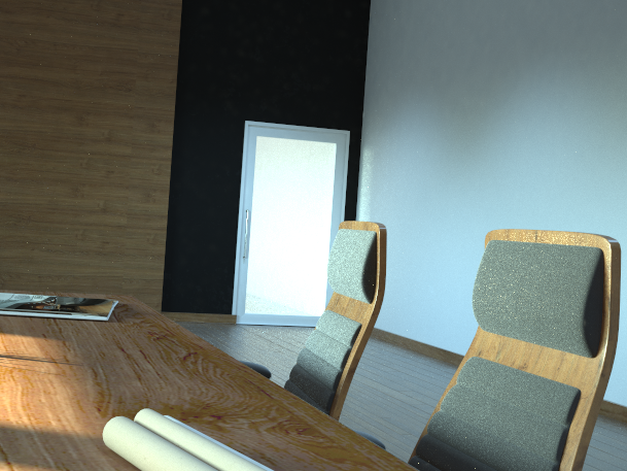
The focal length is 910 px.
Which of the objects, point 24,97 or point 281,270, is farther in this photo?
point 281,270

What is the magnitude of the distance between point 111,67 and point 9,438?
27.1 feet

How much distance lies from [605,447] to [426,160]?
4.00 m

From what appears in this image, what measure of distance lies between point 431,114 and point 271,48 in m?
2.09

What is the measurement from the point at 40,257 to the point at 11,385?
25.1ft

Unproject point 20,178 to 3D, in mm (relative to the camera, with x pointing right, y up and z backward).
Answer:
(-2879, 556, -8749)

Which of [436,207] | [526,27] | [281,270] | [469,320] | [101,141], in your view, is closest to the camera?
[526,27]

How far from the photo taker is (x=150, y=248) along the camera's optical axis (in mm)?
9233

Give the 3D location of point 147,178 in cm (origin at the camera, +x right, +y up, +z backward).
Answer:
(-169, 58, -920)

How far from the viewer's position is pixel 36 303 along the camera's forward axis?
2.63 m

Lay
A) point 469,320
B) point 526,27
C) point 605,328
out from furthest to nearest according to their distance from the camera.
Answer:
point 469,320, point 526,27, point 605,328

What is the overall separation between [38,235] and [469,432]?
770 cm

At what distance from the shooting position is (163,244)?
9278 mm

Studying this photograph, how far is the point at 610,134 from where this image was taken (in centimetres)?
626

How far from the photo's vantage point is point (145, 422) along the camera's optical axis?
3.76 ft

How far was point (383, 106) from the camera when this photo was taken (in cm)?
964

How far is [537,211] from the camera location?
6.97m

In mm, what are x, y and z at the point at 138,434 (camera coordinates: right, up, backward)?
(-210, -239, -1085)

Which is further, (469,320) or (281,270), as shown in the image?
(281,270)

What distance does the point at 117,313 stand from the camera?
2.71 metres

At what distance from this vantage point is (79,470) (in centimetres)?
105

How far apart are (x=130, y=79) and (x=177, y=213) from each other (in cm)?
146

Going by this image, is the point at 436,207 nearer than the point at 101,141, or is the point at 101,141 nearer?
the point at 436,207
